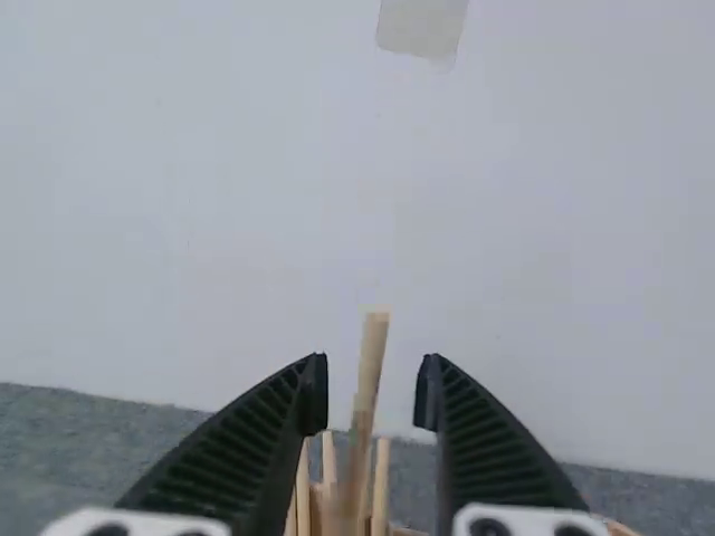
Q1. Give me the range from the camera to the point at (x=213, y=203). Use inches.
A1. roughly 16.0 in

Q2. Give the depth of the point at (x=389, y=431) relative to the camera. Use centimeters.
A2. roughly 46.4 cm

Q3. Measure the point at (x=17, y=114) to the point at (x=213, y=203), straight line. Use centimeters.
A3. roughly 16.5 cm

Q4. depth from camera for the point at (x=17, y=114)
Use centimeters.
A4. roughly 39.2 cm

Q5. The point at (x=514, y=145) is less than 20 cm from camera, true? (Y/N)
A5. N

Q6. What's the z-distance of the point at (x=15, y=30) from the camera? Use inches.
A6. roughly 14.4 in

